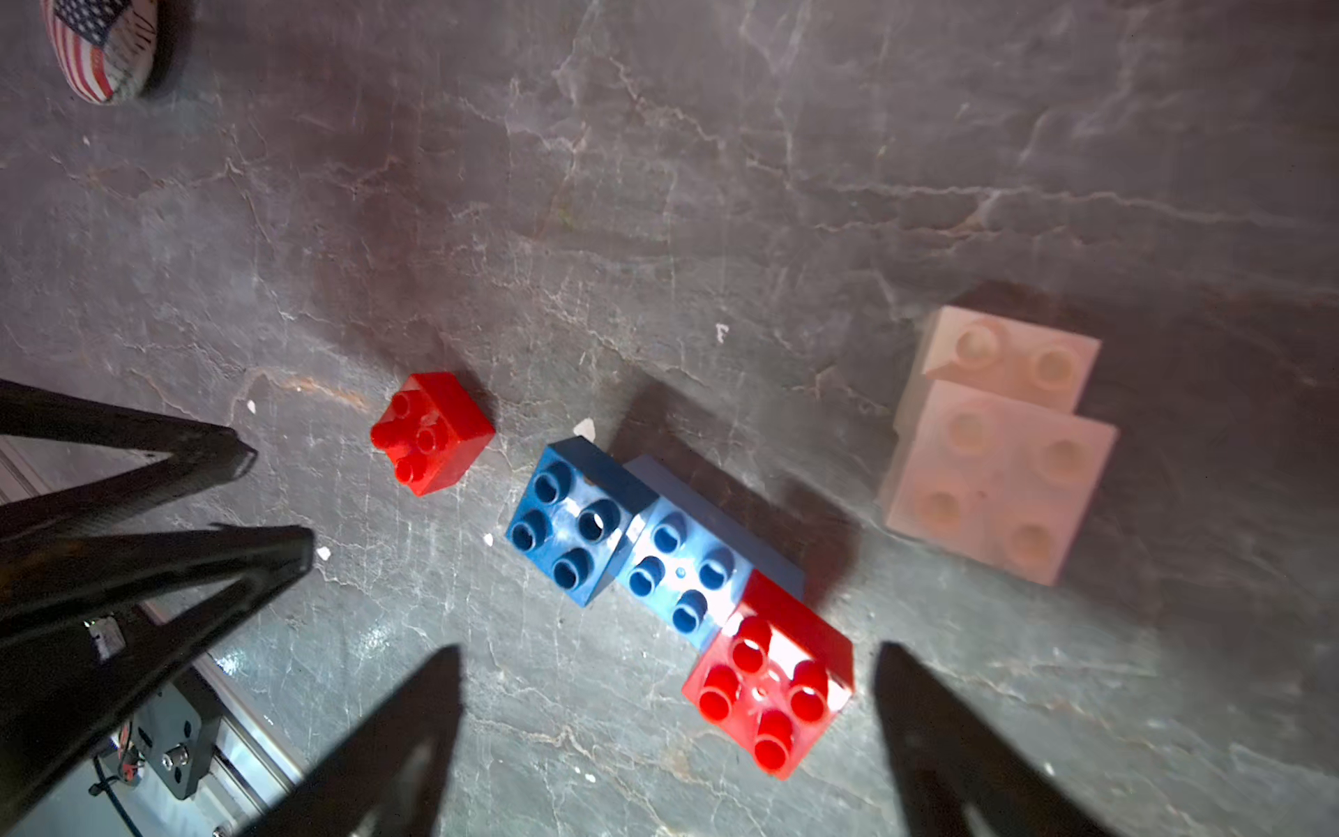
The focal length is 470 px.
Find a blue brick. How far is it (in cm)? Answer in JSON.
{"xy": [690, 565], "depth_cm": 14.1}
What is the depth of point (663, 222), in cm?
15.3
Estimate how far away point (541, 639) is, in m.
0.187
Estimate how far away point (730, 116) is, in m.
0.143
